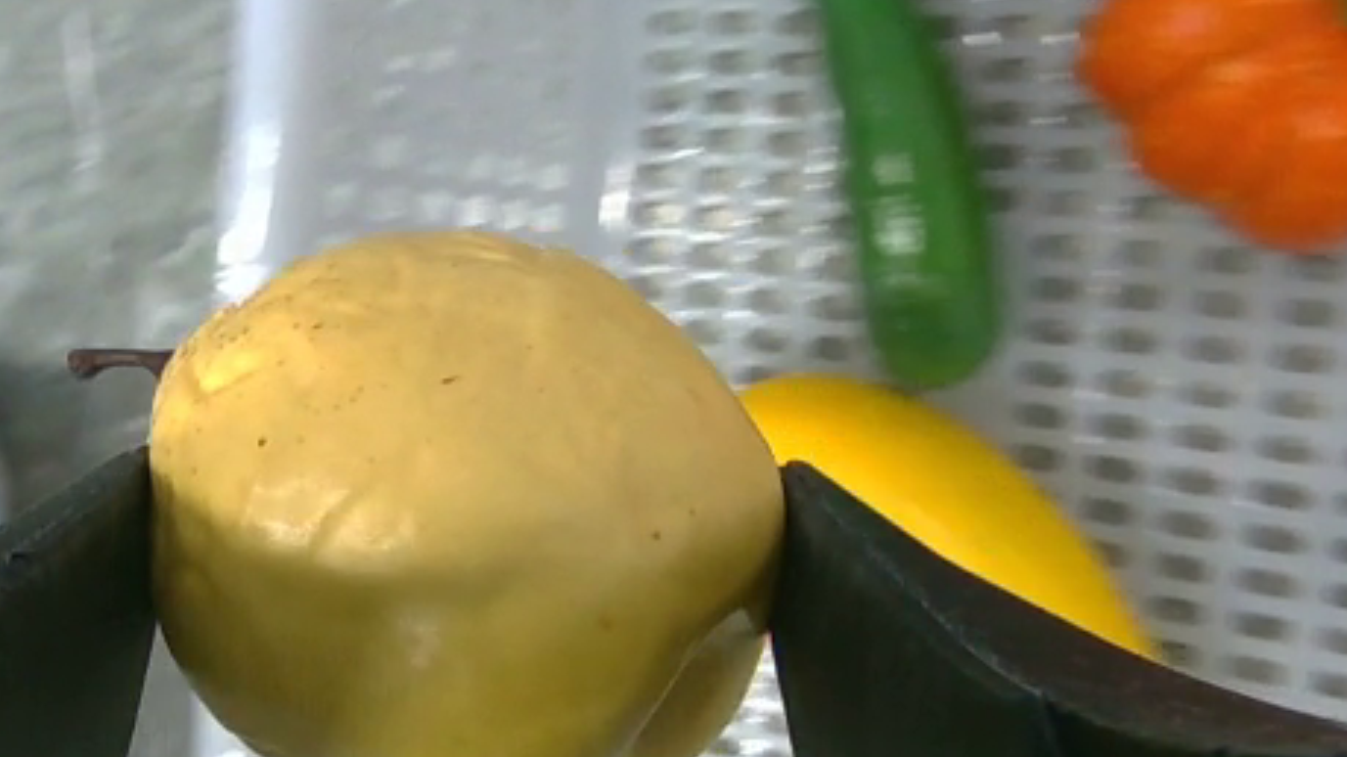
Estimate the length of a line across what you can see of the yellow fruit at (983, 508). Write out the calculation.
Physical size ≈ 8.1 cm
Opposite edges: (769, 382), (1116, 586)
Apparent size = √((1116 - 769)² + (586 - 382)²) = 403 px
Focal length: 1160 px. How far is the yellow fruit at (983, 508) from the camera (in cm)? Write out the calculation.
Depth = focal length × physical size / apparent size = 1160 × 8.1 / 403 = 23.3 cm
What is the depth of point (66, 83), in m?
0.380
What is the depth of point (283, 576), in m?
0.112
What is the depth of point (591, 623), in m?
0.110
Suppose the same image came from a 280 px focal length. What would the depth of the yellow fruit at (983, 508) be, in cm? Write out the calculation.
Depth = focal length × physical size / apparent size = 280 × 8.1 / 403 = 5.6 cm
